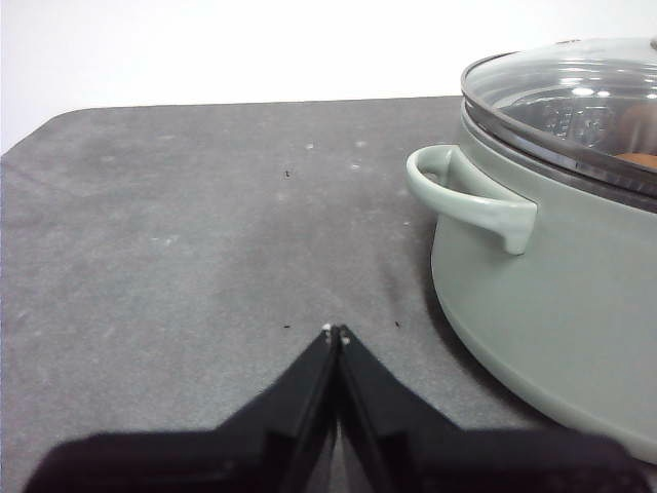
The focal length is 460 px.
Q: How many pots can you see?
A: I can see one pot.
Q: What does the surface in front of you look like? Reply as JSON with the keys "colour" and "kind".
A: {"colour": "dark grey", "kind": "flat tabletop or counter"}
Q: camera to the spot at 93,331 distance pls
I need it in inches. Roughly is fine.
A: That's 12 inches.
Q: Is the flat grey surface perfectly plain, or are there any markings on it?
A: It isn't perfectly plain, as it has a mottled look with a few small dark specks and some pale marks.
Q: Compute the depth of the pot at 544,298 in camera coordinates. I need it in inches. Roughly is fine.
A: Roughly 8 inches.
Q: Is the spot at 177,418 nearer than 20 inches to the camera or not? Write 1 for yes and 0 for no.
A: 1
